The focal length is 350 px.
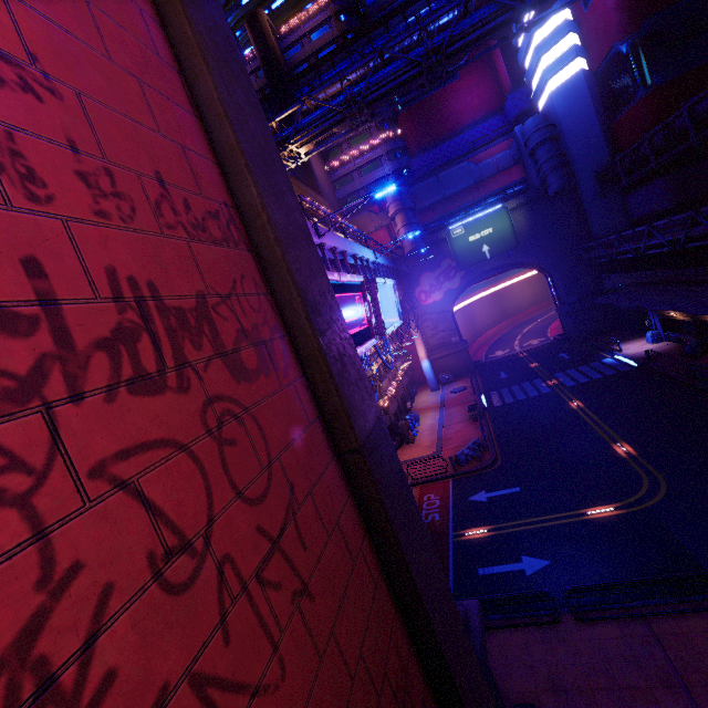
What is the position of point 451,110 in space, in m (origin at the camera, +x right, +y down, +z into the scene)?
(14.26, -35.53, 51.56)

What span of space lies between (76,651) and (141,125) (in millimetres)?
3471

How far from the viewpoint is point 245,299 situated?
11.4 ft

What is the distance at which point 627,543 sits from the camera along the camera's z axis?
13898 mm

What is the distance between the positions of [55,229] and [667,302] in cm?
3041

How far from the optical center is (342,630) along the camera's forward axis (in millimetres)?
3133

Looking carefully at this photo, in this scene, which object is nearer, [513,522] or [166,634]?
[166,634]

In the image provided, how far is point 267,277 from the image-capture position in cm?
399

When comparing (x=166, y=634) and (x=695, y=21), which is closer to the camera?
(x=166, y=634)

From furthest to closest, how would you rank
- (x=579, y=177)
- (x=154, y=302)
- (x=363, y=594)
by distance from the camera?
1. (x=579, y=177)
2. (x=363, y=594)
3. (x=154, y=302)

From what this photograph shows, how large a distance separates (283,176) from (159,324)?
3.25 m

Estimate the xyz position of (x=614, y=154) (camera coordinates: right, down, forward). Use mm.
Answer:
(26977, -20676, 36656)

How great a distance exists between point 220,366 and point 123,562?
56.4 inches

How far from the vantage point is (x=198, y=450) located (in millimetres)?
2342

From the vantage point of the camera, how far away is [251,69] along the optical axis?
187 feet

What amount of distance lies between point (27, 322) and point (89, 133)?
1.53 meters

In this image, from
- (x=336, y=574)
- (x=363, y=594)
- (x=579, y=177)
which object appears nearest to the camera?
(x=336, y=574)

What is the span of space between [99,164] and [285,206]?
233 cm

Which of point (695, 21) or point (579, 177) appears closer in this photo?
point (695, 21)

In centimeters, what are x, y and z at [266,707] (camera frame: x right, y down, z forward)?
(-54, 216, 216)

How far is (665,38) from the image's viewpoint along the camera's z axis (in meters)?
29.3

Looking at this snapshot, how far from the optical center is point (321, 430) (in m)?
4.02

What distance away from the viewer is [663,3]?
28828 millimetres
